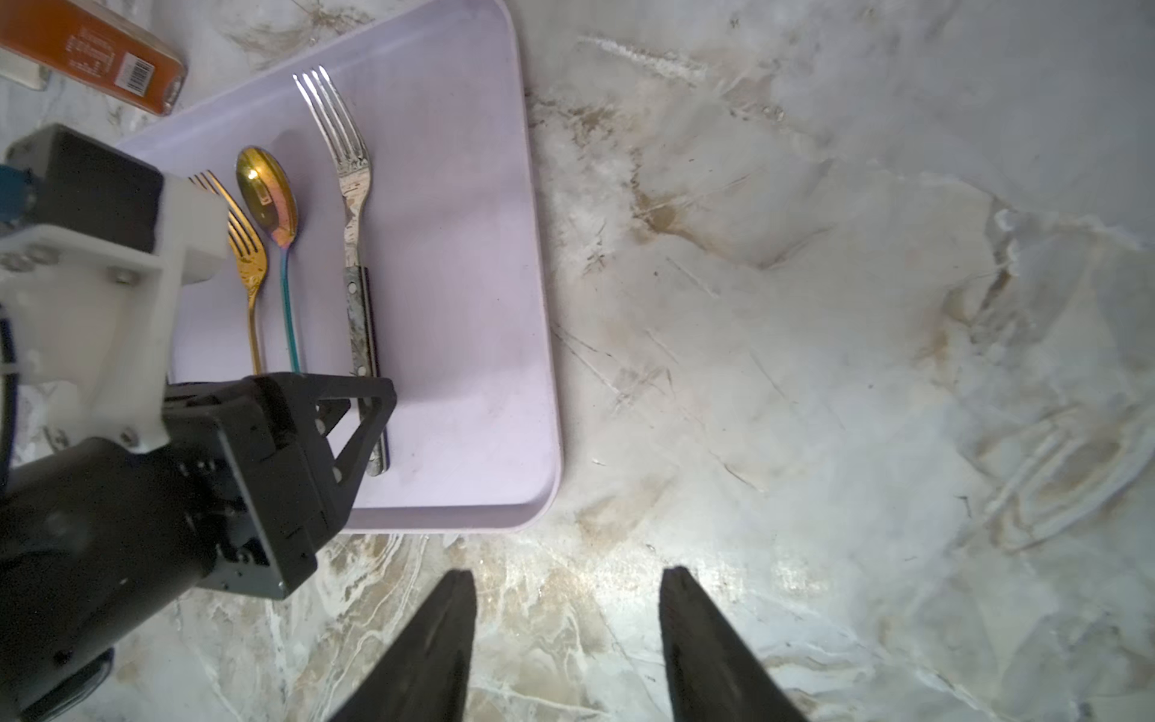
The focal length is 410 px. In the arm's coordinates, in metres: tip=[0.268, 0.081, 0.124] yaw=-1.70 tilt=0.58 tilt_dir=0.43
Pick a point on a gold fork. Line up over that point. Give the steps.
Gold fork: at (246, 244)
Spot straight below the gripper: (644, 474)
Gap right in the picture ≈ -0.258 m
Gap up in the picture ≈ 0.123 m
Picture right, in the arm's axes = (cos(yaw), sin(yaw)) = (cos(-1.70), sin(-1.70)) = (-0.129, -0.992)
Picture up, in the arm's axes = (-sin(yaw), cos(yaw)) = (0.992, -0.129)
Move = gap right * picture right + gap up * picture up = -0.258 * (-0.129, -0.992) + 0.123 * (0.992, -0.129) = (0.155, 0.240) m
Goal = tip + move = (0.268, 0.081) + (0.155, 0.240) = (0.423, 0.321) m
Distance to move = sqrt(0.155^2 + 0.240^2) = 0.286 m
Already lined up (within 0.02 m)? 0.286 >= 0.02, so no
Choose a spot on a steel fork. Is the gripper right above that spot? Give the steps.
Steel fork: at (322, 98)
Spot straight below the gripper: (644, 474)
Gap right in the picture ≈ -0.199 m
Gap up in the picture ≈ 0.204 m
Picture right, in the arm's axes = (cos(yaw), sin(yaw)) = (cos(-1.70), sin(-1.70)) = (-0.129, -0.992)
Picture up, in the arm's axes = (-sin(yaw), cos(yaw)) = (0.992, -0.129)
Move = gap right * picture right + gap up * picture up = -0.199 * (-0.129, -0.992) + 0.204 * (0.992, -0.129) = (0.228, 0.171) m
Goal = tip + move = (0.268, 0.081) + (0.228, 0.171) = (0.496, 0.252) m
Distance to move = sqrt(0.228^2 + 0.171^2) = 0.285 m
Lined up (within 0.02 m)? 0.285 >= 0.02, so no
